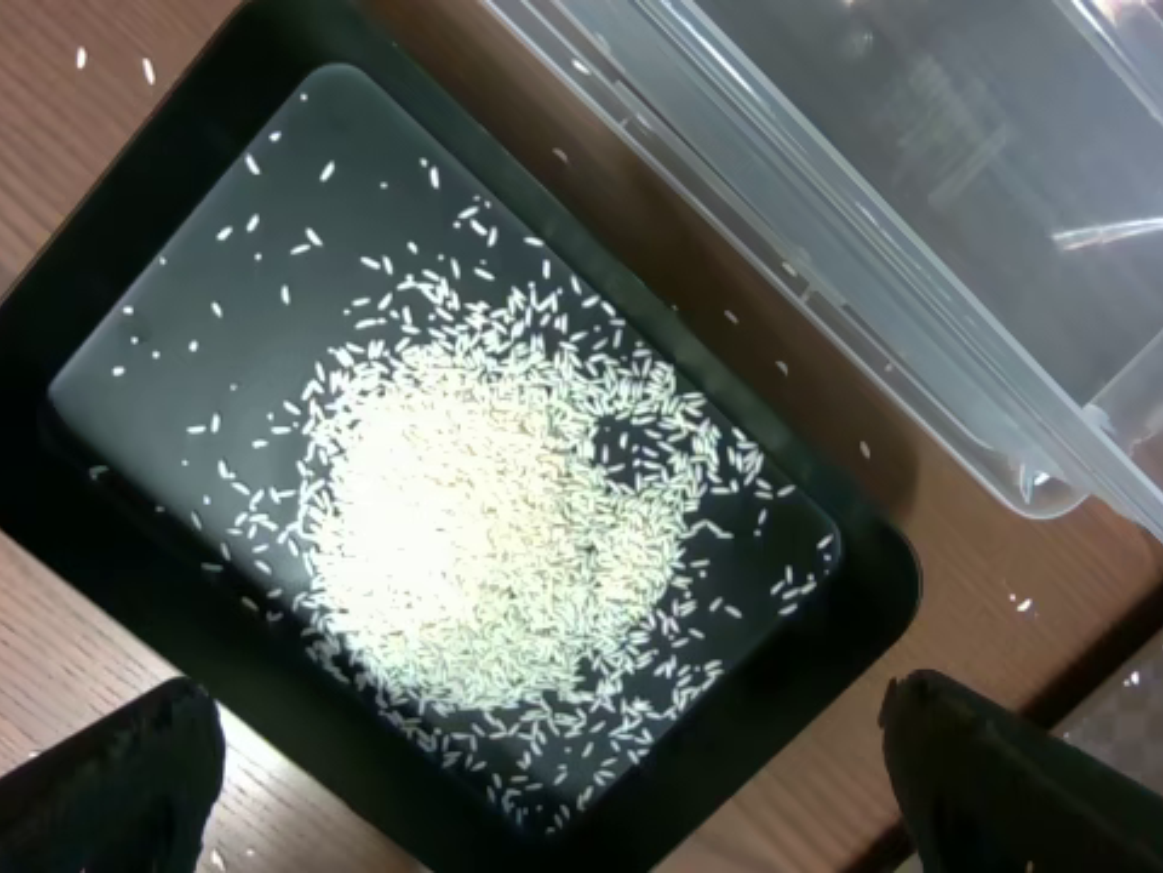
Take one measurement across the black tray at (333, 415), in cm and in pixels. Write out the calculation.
Actual size ≈ 27.9 cm
Edge pixels: (92, 191), (735, 788)
Size in pixels = √((735 - 92)² + (788 - 191)²) = 877 px
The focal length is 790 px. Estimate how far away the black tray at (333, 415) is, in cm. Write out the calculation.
Depth = focal length × actual size / size in pixels = 790 × 27.9 / 877 = 25.1 cm
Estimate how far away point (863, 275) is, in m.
0.263
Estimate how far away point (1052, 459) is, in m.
0.278
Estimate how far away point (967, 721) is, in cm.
7.9
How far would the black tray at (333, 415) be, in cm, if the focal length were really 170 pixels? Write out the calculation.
Depth = focal length × actual size / size in pixels = 170 × 27.9 / 877 = 5.4 cm
